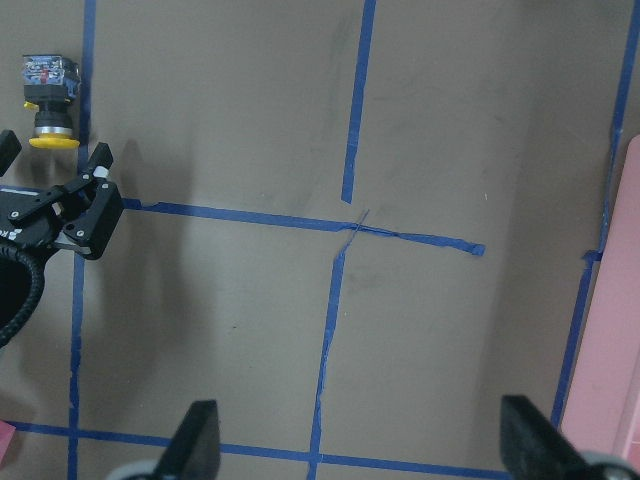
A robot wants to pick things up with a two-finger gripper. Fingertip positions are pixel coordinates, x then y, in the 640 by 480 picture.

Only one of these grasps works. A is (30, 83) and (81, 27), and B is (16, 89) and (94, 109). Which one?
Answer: B

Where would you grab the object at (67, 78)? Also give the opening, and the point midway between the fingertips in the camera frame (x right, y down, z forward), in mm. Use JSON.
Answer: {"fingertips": [[20, 106], [90, 102]], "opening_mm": 62, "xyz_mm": [-234, -121, 408]}

